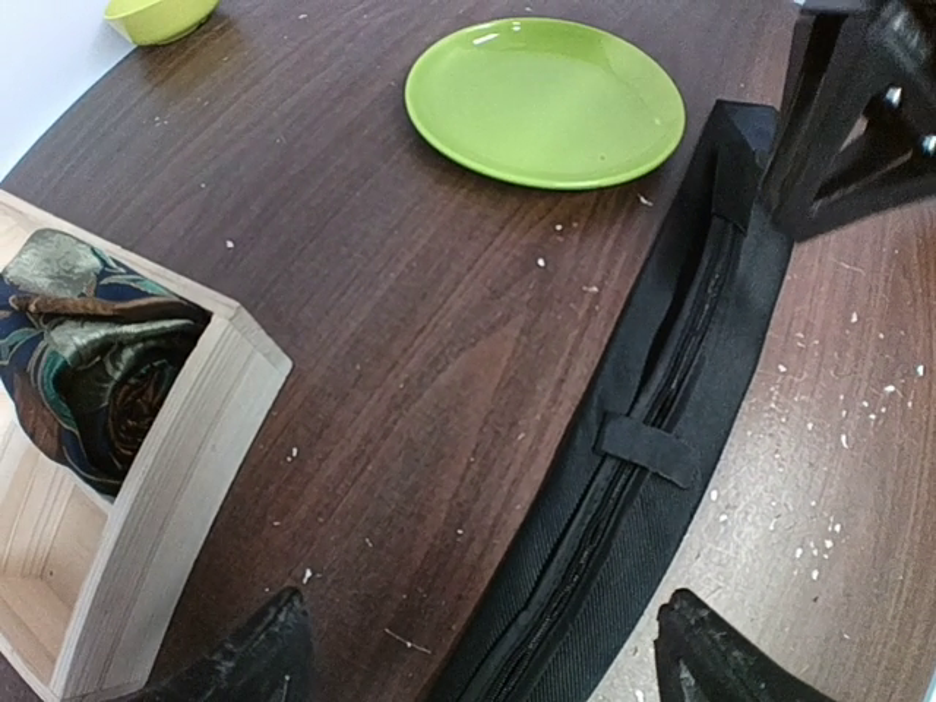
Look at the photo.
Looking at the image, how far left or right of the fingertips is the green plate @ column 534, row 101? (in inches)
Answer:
right: 1.1 inches
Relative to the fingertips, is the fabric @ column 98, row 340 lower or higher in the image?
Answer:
higher
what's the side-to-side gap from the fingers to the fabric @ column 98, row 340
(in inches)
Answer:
left: 4.3 inches
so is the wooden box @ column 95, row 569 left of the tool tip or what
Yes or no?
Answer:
yes
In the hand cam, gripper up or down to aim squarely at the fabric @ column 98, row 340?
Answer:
up
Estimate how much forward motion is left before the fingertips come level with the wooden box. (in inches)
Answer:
roughly 0.5 inches
